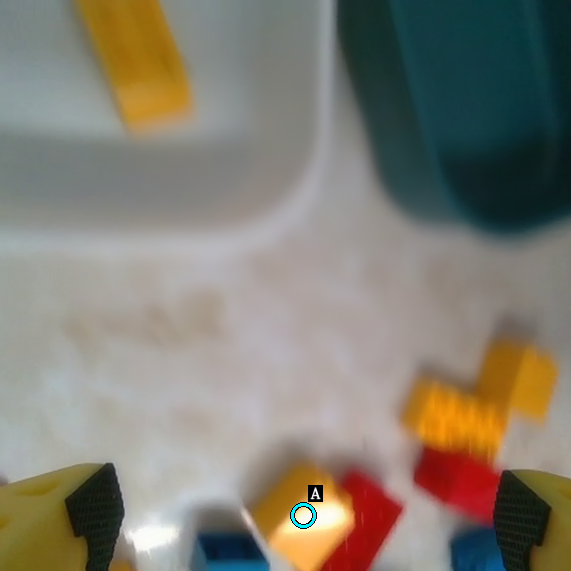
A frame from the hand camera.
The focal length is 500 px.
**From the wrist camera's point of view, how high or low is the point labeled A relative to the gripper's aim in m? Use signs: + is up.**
-0.128

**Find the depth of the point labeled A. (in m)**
0.247

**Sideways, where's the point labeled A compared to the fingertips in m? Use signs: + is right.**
-0.002

